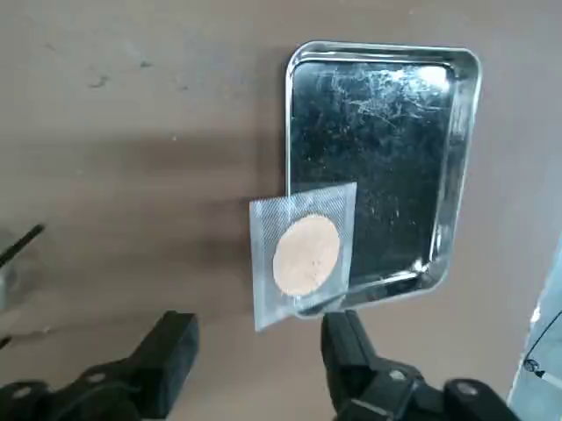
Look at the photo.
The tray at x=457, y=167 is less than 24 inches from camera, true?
yep
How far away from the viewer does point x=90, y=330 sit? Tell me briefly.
Depth: 12.0 inches.
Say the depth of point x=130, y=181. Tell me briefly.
10.9 inches or so.
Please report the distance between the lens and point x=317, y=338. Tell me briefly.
Approximately 15.7 inches.
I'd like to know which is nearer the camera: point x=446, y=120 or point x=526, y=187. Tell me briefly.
Point x=446, y=120 is nearer the lens.
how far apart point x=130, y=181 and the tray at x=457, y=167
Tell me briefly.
Looks like 12.9 inches.
